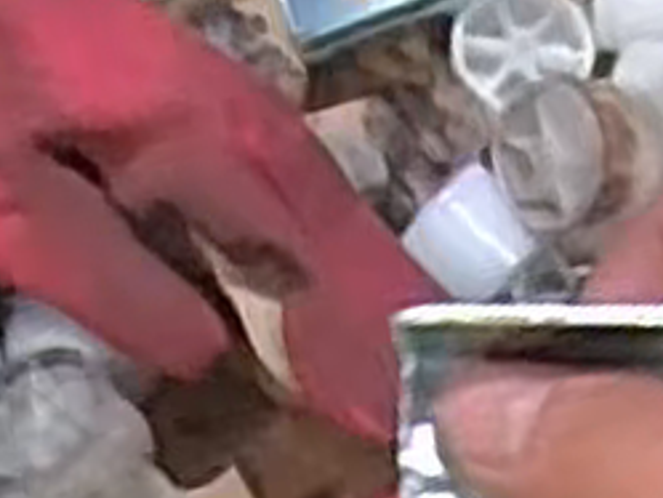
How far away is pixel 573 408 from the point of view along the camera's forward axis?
279 millimetres

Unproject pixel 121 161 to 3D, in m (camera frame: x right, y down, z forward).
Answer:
(-0.047, -0.020, 0.465)

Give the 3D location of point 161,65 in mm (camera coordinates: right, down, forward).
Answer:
(-37, -40, 451)

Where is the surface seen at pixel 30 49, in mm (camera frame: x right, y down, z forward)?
(-67, -45, 461)

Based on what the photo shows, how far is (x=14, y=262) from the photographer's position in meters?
0.463

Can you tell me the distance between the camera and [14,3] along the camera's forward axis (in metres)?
0.469

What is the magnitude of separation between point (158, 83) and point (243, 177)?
0.029 meters

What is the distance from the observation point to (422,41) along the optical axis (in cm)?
51.6

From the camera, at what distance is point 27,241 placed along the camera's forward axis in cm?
46.1

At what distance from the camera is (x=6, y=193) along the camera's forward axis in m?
0.457

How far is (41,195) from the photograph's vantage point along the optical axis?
18.02 inches

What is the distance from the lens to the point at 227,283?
45.1 cm

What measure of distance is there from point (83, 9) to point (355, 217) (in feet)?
0.255

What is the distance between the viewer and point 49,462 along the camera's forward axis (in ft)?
1.473
